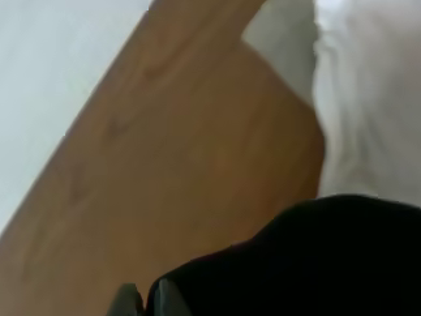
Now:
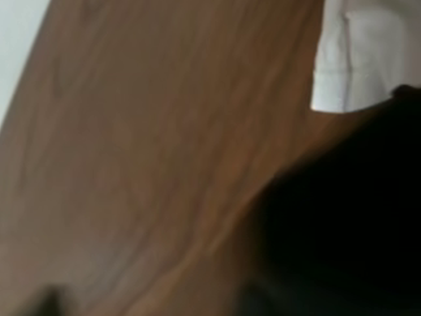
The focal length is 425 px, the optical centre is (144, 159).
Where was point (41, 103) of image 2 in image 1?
[56, 203]
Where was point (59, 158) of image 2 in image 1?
[67, 259]
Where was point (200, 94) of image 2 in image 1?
[208, 227]
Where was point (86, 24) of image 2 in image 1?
[111, 142]
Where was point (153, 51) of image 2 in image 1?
[169, 180]
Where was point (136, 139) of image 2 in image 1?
[144, 255]
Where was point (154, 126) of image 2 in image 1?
[163, 247]
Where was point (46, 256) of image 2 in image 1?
out of view
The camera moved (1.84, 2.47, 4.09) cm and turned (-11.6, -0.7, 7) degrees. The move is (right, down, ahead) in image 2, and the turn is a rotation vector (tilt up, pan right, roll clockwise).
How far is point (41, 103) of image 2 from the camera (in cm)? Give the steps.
Match in image 1: (56, 203)
Lens distortion: small
With the camera's turn undone = (56, 203) rotated by (11.6, 0.7, -7) degrees = (62, 127)
Disparity in y = 127 − 103 = 24 px
Pixels from centre = 127 − 159 = -32 px
Depth = (focal length × move down − pixels from centre × move ahead) ÷ disparity = (425 × 2.47 − (-32) × 4.09) ÷ 24 = (1049.75 − (-130.88)) ÷ 24 = 1180.63 ÷ 24 = 49.2 cm
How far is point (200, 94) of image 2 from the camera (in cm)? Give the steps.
Match in image 1: (208, 227)
Lens distortion: small
With the camera's turn undone = (208, 227) rotated by (11.6, 0.7, -7) degrees = (215, 132)
Disparity in y = 132 − 94 = 38 px
Pixels from centre = 132 − 159 = -27 px
Depth = (focal length × move down − pixels from centre × move ahead) ÷ disparity = (425 × 2.47 − (-27) × 4.09) ÷ 38 = (1049.75 − (-110.43)) ÷ 38 = 1160.18 ÷ 38 = 30.5 cm
